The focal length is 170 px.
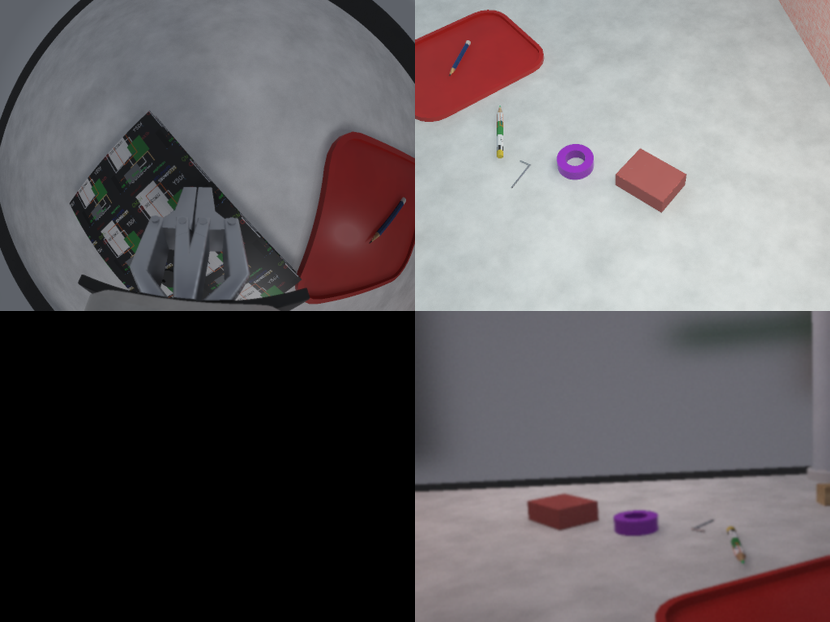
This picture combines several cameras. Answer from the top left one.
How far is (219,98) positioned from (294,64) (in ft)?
0.342

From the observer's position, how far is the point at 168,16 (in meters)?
0.188

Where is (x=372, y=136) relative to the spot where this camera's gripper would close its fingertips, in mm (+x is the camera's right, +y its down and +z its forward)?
(215, -56, 16)

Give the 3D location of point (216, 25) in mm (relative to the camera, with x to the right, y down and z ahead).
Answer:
(13, -175, 175)

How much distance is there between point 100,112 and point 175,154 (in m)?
0.126

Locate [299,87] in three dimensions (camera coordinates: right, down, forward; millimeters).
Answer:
(101, -74, 152)

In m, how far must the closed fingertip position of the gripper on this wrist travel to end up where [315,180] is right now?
0.116

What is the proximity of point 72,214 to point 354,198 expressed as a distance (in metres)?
0.349

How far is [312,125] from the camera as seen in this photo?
0.146 meters

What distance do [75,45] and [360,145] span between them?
20.19 inches

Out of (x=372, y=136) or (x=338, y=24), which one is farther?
(x=338, y=24)

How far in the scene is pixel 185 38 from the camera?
0.176 meters

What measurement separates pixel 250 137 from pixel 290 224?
94 millimetres

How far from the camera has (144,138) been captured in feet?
0.473

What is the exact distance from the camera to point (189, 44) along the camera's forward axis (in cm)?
17.4

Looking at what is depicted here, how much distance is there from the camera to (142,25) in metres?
0.192

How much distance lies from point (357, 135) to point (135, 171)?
0.767 ft

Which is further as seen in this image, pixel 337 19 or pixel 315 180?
pixel 337 19

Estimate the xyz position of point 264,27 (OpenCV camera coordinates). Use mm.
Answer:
(77, -172, 168)

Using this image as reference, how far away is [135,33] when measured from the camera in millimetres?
190

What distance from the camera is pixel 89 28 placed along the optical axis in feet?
0.711

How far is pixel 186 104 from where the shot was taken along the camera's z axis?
16.3cm
